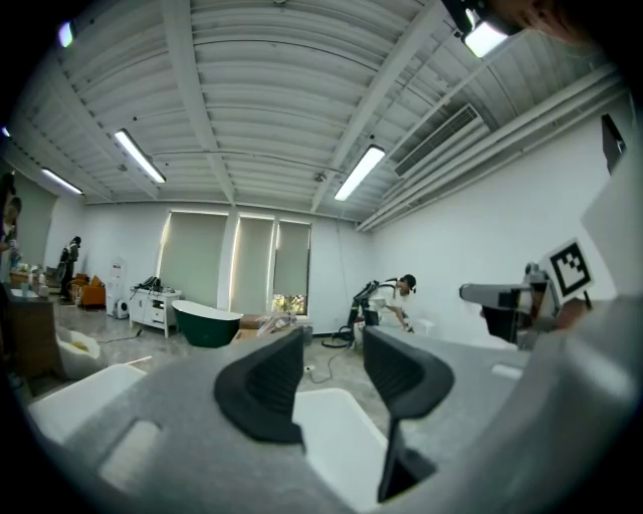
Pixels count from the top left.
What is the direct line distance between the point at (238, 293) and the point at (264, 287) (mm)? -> 526
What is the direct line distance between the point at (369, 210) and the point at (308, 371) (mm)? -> 3225
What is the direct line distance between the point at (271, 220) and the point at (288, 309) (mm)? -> 1909
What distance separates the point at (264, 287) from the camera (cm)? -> 281
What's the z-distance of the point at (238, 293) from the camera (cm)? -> 264
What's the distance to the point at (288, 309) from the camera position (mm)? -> 2937
